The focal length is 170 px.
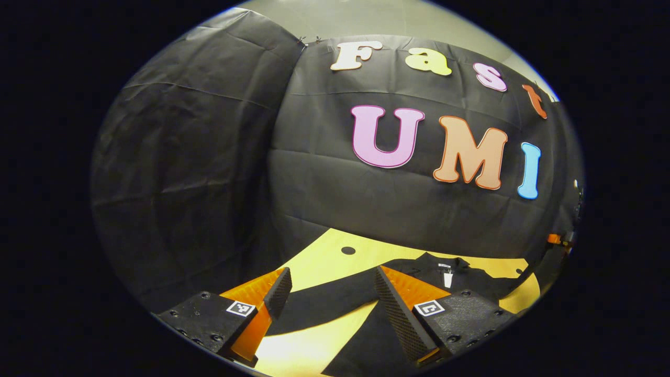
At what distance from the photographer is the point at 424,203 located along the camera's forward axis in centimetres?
59.8

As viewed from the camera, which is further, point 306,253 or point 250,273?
point 250,273

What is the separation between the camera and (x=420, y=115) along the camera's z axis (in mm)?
540

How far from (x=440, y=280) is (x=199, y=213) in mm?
854

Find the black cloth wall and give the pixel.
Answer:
(366, 204)

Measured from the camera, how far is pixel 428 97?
51.0 centimetres

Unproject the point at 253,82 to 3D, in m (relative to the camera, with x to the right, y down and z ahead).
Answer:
(-0.374, -0.564, 0.540)

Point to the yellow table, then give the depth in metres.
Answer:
(335, 251), 0.530 metres

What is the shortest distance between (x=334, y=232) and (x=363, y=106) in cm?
64.0

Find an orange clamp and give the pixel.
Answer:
[556,239]

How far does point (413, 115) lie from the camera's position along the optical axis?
55.0 centimetres

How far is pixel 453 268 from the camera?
41.4 cm

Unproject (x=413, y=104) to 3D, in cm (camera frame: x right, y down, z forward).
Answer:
(32.8, -40.4, 54.5)

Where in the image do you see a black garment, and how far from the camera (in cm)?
(450, 280), 35.6 cm

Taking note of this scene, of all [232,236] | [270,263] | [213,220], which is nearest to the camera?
[213,220]

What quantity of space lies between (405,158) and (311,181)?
1.436 feet

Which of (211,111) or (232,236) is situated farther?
(232,236)

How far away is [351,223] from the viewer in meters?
0.731

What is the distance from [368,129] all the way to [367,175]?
0.225m

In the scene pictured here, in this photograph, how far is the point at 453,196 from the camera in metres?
0.543

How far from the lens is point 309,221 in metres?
0.811
